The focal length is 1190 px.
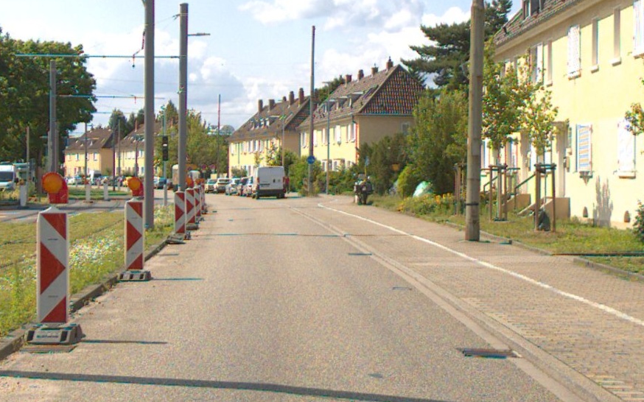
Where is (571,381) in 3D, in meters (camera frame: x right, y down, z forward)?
(1.89, 1.31, 9.11)

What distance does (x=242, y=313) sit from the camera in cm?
1289

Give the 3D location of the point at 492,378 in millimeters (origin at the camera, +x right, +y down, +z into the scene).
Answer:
(1277, 1273, 8978)

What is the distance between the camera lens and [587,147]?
3490 centimetres

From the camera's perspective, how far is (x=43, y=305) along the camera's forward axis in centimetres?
1282

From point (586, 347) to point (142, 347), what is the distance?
153 inches

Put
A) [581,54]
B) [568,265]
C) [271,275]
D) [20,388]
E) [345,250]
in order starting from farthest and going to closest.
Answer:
[581,54], [345,250], [568,265], [271,275], [20,388]

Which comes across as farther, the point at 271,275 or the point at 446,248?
the point at 446,248

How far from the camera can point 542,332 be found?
11191mm

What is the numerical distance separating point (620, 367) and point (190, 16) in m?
52.8

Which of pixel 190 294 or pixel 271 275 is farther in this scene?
pixel 271 275

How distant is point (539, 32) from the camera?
4169 cm

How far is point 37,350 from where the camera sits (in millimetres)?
10561

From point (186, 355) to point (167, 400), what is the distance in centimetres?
203

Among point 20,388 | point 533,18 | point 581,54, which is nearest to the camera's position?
point 20,388

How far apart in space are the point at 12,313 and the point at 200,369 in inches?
133

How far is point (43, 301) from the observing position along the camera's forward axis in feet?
43.3

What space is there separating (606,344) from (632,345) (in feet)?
0.73

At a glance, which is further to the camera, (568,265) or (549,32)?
(549,32)

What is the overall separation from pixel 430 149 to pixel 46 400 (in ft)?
125

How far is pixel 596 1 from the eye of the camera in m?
34.0

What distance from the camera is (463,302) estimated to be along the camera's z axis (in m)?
14.1

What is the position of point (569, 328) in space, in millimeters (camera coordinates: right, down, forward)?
(2434, 1185, 11742)
